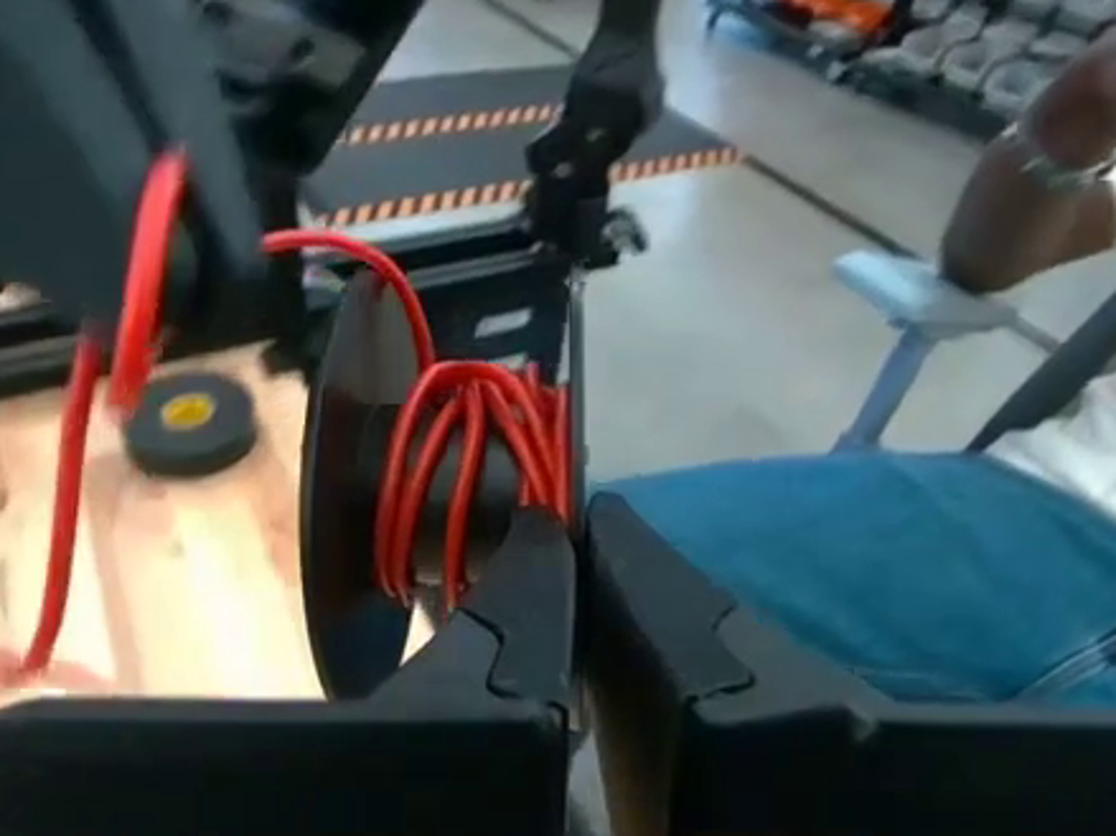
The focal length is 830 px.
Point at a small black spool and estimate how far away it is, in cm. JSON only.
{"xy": [191, 428], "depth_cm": 47.3}
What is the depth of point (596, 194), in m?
0.633
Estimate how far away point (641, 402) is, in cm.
170.7
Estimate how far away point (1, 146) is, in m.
0.071
